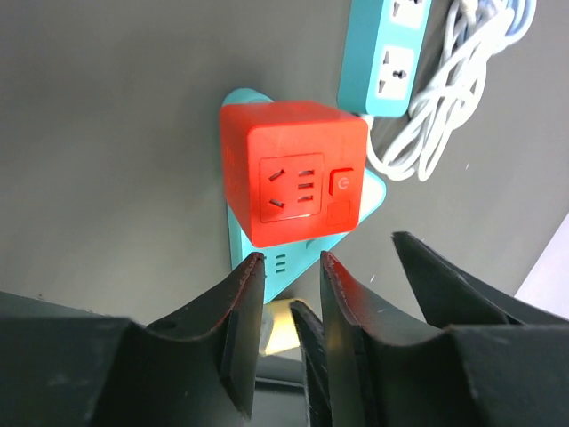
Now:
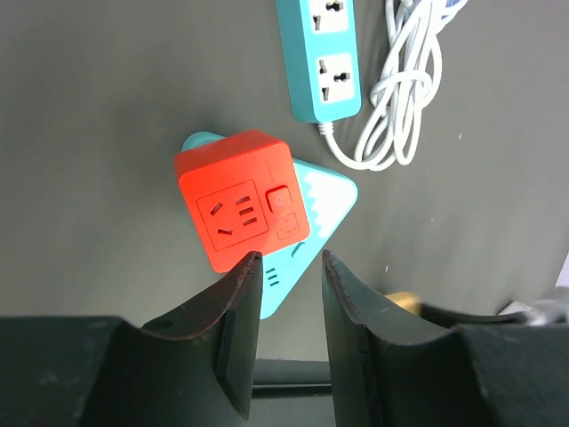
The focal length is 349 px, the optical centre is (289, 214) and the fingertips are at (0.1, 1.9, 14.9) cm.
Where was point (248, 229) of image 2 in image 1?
[300, 206]
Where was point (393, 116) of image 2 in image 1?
[427, 129]
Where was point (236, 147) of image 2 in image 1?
[307, 113]
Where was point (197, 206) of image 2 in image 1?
[259, 167]
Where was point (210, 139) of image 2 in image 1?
[262, 98]
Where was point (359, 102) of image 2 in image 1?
[406, 105]
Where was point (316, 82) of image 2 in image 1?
[376, 71]
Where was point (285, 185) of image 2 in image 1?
[352, 168]
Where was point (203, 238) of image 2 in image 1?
[252, 205]
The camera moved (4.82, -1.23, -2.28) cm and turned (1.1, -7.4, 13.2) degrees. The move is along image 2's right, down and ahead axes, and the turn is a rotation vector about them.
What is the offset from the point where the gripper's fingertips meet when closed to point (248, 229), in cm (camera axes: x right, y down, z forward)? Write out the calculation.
Same point in image 1: (300, 206)
Lens distortion: small
Without the rotation = (300, 206) rotated by (-1.1, 7.4, -13.2) degrees = (344, 205)
Shift in x = 344 - 248 = 96 px
Pixels from centre = 344 - 289 = 55 px
Depth = (focal length * move right - pixels from centre * move ahead) / shift = (349 * 4.82 - 55 * (-2.28)) / 96 = (1682.18 - (-125.4)) / 96 = 1807.58 / 96 = 18.8 cm
Right of the camera = (x - centre x) * depth / focal length = (248 - 289) * 18.8 / 349 = -2.2 cm
Down from the camera = (y - centre y) * depth / focal length = (229 - 214) * 18.8 / 349 = 0.8 cm
From the fingertips = (right, down, depth) - fingertips = (-2.2, 0.8, 18.8) - (0.1, 1.9, 14.9) = (-2.3, -1.1, 3.9) cm
Is that point where the fingertips would close? no
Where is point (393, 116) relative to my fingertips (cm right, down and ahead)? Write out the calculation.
Same point in image 1: (427, 129)
Lens distortion: small
Without the rotation = (427, 129) rotated by (-1.1, 7.4, -13.2) degrees = (457, 95)
Shift in x = 457 - 393 = 64 px
Pixels from centre = 457 - 289 = 168 px
Depth = (focal length * move right - pixels from centre * move ahead) / shift = (349 * 4.82 - 168 * (-2.28)) / 64 = (1682.18 - (-383.04)) / 64 = 2065.22 / 64 = 32.3 cm
Right of the camera = (x - centre x) * depth / focal length = (393 - 289) * 32.3 / 349 = 9.6 cm
Down from the camera = (y - centre y) * depth / focal length = (116 - 214) * 32.3 / 349 = -9.1 cm
From the fingertips = (right, down, depth) - fingertips = (9.6, -9.1, 32.3) - (0.1, 1.9, 14.9) = (9.5, -11.0, 17.4) cm
Is that point where the fingertips would close? no
